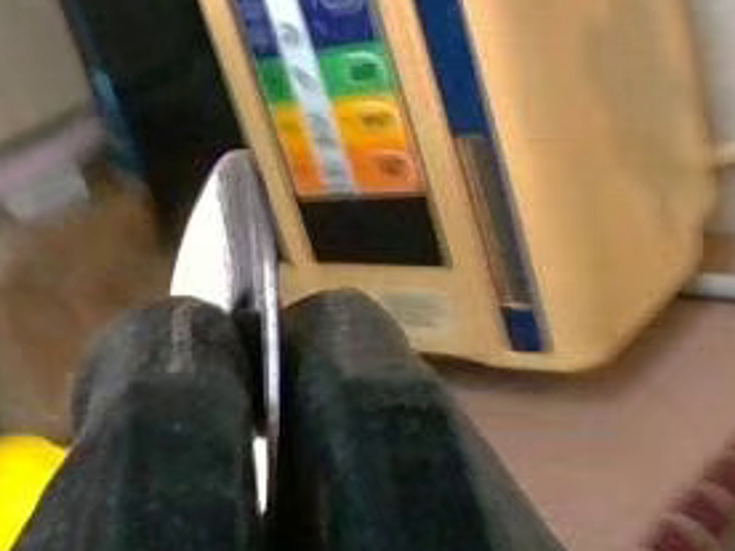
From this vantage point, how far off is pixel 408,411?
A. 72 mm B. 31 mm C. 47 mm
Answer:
A. 72 mm
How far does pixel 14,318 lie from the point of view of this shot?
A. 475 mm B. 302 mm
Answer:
A. 475 mm
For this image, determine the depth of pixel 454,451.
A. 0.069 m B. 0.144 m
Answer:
A. 0.069 m
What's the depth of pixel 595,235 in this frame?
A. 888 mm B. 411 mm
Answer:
B. 411 mm
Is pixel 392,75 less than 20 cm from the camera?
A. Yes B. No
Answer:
B. No
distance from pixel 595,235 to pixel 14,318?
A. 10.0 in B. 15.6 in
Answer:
A. 10.0 in
